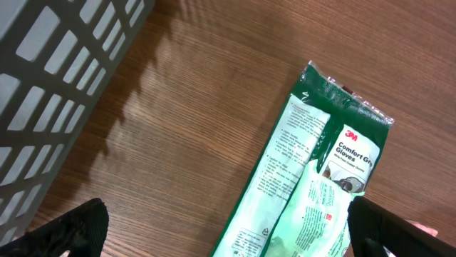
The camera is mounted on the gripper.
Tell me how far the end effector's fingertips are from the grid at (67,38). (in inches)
5.3 inches.
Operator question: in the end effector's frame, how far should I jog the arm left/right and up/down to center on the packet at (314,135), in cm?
Right by 9.9 centimeters / down by 5.0 centimeters.
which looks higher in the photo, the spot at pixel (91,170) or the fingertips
The spot at pixel (91,170).
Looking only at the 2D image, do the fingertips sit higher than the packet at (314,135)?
No.
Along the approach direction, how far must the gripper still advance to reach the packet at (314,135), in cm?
16.4 centimeters.
